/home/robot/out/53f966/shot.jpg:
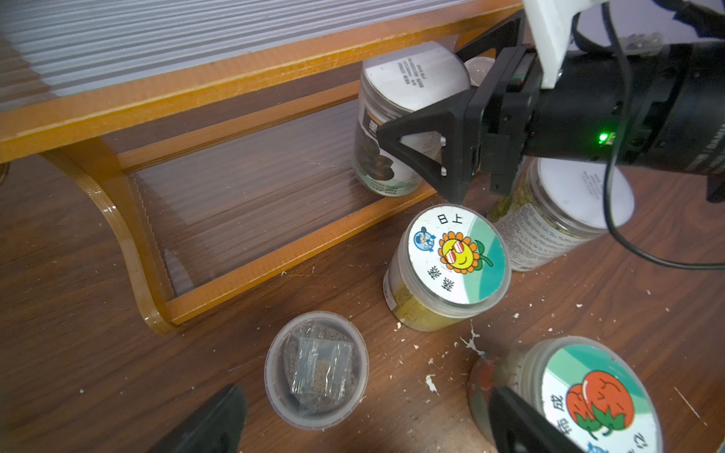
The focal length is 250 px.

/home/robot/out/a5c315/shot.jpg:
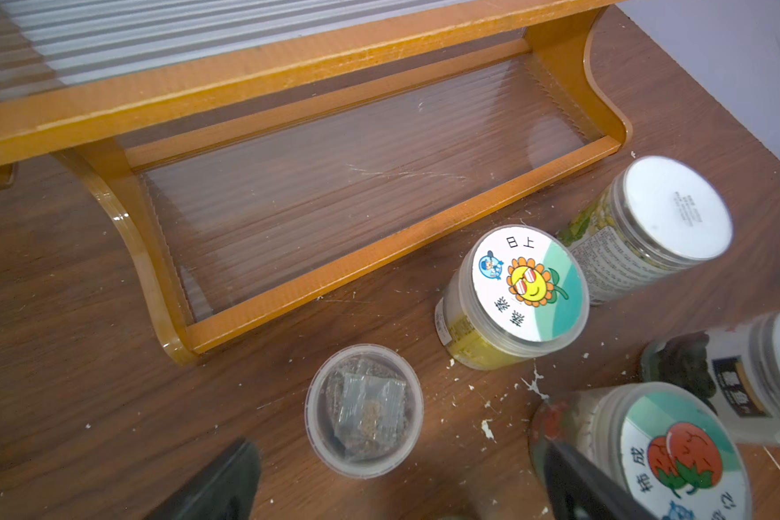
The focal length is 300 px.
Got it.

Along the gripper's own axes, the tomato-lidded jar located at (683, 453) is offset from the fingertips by 16.0 centimeters right, 6.9 centimeters down and 4.4 centimeters forward.
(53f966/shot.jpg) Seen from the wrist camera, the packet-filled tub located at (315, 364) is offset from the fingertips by 3.2 centimeters left.
